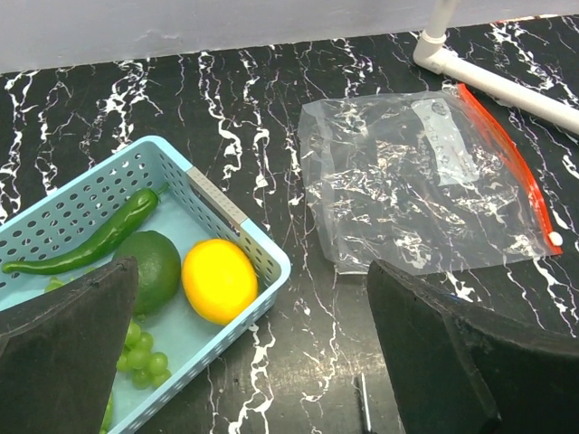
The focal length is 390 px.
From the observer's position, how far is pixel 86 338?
0.101 metres

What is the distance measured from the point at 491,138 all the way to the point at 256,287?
0.366 meters

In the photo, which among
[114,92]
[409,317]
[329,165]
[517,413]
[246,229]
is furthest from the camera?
[114,92]

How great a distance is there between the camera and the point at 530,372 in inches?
2.56

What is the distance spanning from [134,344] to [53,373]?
27.0cm

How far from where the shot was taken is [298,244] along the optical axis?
1.422 ft

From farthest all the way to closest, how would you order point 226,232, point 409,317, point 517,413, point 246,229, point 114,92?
point 114,92, point 226,232, point 246,229, point 409,317, point 517,413

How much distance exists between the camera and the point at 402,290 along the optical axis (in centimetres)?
11.8

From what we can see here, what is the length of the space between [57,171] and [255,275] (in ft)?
0.965

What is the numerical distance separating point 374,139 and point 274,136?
4.97 inches

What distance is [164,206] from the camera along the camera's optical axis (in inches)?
17.25

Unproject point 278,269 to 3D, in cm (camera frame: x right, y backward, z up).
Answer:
(-1.0, -33.5, -4.5)

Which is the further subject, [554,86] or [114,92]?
[554,86]

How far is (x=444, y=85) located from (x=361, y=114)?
15.6 centimetres

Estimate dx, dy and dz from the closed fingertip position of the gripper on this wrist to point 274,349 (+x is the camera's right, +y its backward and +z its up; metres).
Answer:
(0.000, -0.225, -0.108)

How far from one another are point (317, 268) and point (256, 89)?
0.927 ft

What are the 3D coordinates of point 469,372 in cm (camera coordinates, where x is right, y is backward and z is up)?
(3.7, -8.2, -3.2)

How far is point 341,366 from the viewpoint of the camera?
37.1 cm

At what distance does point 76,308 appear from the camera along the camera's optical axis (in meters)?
0.095

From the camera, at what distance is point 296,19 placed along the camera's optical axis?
1.926 feet

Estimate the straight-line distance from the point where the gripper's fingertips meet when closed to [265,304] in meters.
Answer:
0.205

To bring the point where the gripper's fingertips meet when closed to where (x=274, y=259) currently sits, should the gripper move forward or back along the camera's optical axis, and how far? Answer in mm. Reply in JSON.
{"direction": "forward", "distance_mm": 181}

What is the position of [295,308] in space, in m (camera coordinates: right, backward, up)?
(0.005, -0.396, -0.093)

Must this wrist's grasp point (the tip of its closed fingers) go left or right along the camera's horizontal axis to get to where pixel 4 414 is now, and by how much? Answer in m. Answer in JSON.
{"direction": "left", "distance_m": 0.038}

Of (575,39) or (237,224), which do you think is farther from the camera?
(575,39)

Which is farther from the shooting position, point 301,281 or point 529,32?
point 529,32

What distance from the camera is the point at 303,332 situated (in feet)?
1.263
